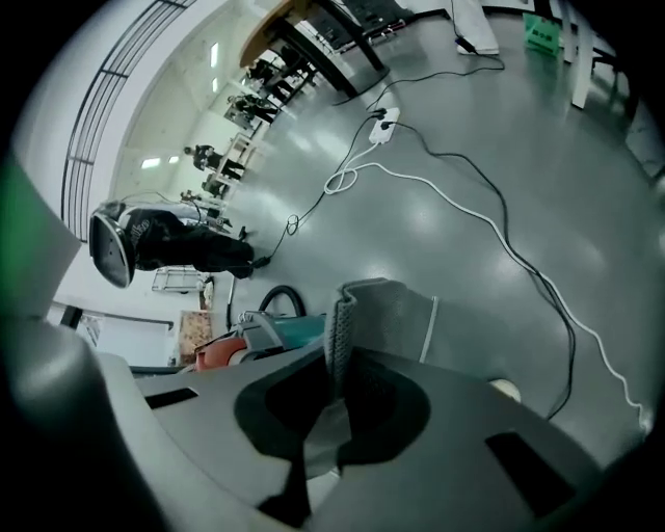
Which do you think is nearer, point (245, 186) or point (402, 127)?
point (402, 127)

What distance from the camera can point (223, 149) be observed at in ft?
14.147

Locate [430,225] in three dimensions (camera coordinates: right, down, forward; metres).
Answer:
(0.269, -0.122, 0.404)

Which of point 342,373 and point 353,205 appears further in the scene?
point 353,205

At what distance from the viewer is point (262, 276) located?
3.224 ft

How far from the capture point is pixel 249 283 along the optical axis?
43.78 inches

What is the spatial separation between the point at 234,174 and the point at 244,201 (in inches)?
79.86

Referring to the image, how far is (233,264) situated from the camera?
1009 millimetres

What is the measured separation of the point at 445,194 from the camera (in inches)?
15.18

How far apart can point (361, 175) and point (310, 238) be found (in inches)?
14.18

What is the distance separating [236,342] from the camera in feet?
0.653

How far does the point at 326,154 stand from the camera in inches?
31.33

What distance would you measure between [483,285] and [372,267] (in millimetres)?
316

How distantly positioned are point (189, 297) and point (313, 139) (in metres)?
3.220

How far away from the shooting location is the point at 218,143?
4082mm

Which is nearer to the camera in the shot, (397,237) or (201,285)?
(397,237)

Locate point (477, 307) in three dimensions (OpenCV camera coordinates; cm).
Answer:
(33.9, 9.2, 29.9)

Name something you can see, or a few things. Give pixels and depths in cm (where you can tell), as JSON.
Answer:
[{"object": "red vacuum cleaner", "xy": [220, 353], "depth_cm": 17.9}, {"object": "floor", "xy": [469, 136]}]
